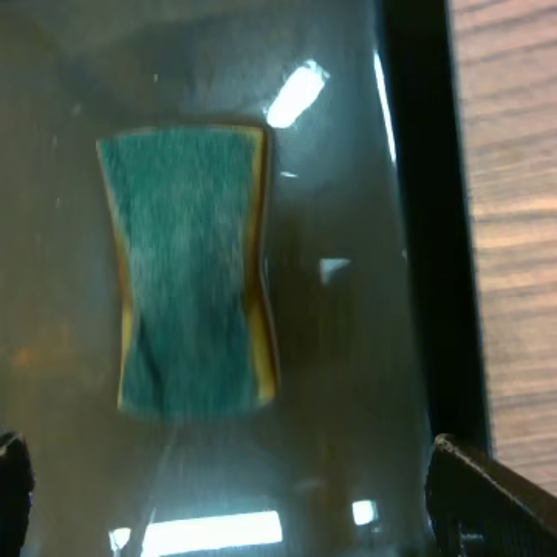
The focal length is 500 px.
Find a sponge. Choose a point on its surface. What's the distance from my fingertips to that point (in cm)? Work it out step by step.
Where the fingertips would meet: at (226, 461), depth ≈ 9.5 cm
Sponge: at (186, 187), depth ≈ 15.5 cm
Forward = object depth - fingertip depth = 15.5 - 9.5 = 6.0 cm
Right of the fingertips ≈ -1.3 cm
Down from the fingertips ≈ -6.2 cm
Distance = √(forward² + right² + down²) = √(6.0² + (-1.3)² + (-6.2)²) = 8.7 cm
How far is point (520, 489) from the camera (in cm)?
7.0
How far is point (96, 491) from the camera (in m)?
0.201
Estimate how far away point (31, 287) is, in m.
0.190
